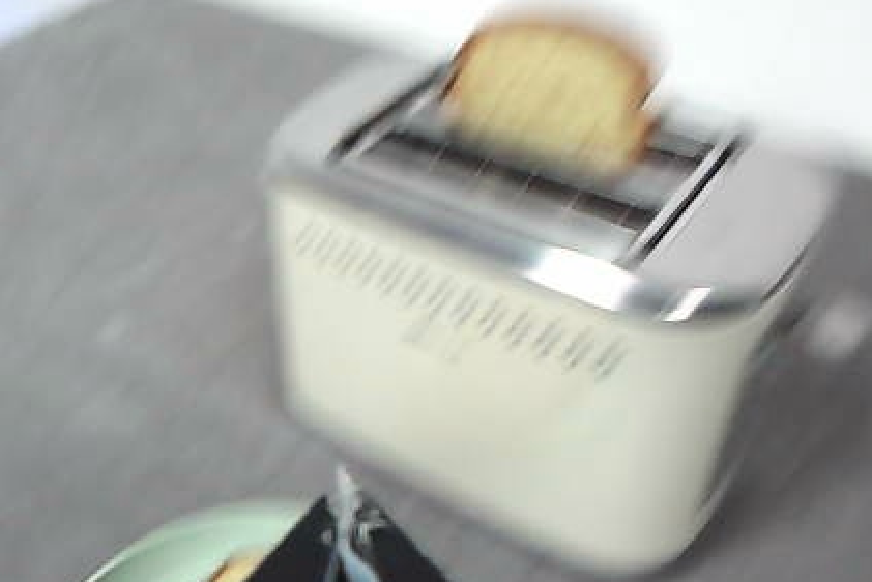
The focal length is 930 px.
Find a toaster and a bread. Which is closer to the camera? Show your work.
Toaster: at (529, 336), depth ≈ 39.8 cm
Bread: at (543, 88), depth ≈ 44.9 cm
Depths: 39.8 < 44.9
Answer: toaster
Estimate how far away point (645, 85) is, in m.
0.431
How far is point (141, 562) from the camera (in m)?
0.472
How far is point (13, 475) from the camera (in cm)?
54.0
